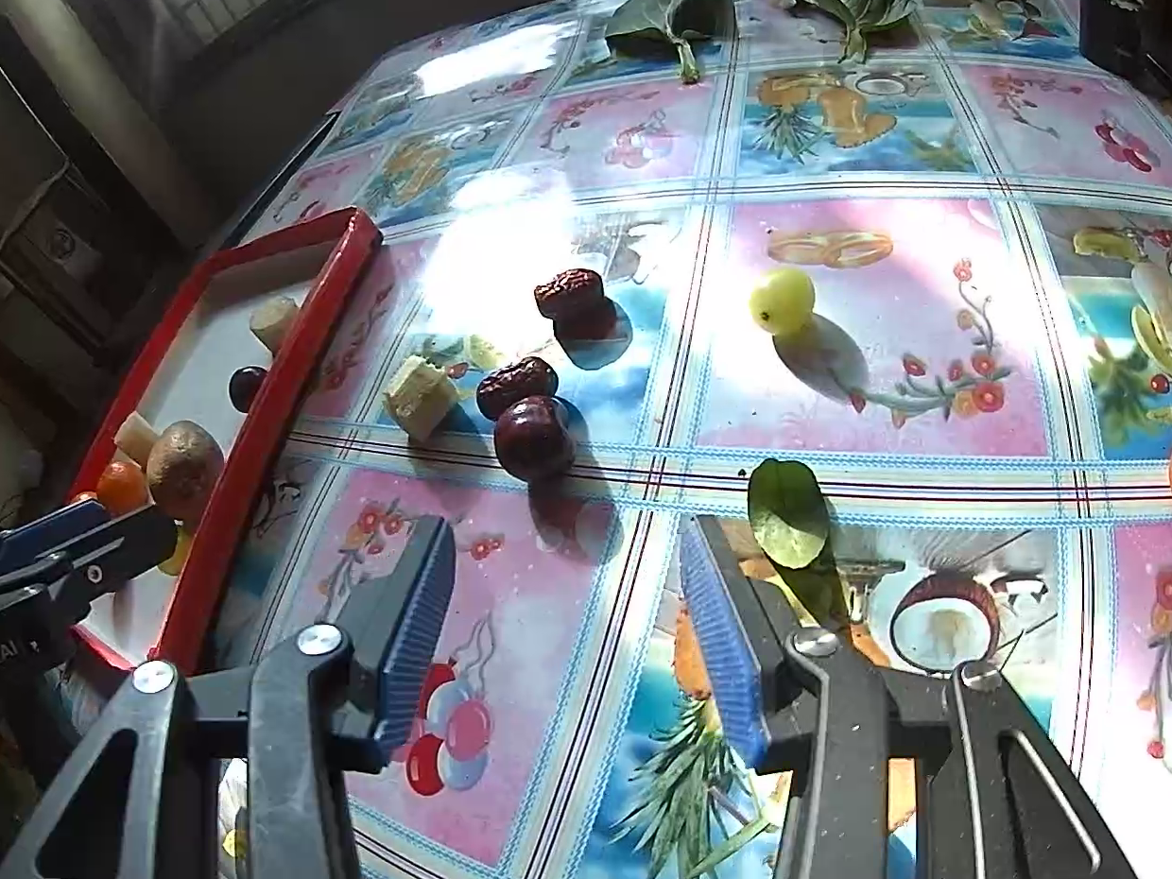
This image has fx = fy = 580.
To shrink the gap between the green grape at pixel [784, 298] and the orange at pixel [122, 486], which way in the picture should the green grape at pixel [784, 298] be slid, left or right? left
If the orange at pixel [122, 486] is tapped gently on its left side as the camera sees it, so it shifts a bit, are the green grape at pixel [784, 298] and the orange at pixel [122, 486] further apart or closer together afterwards? closer together
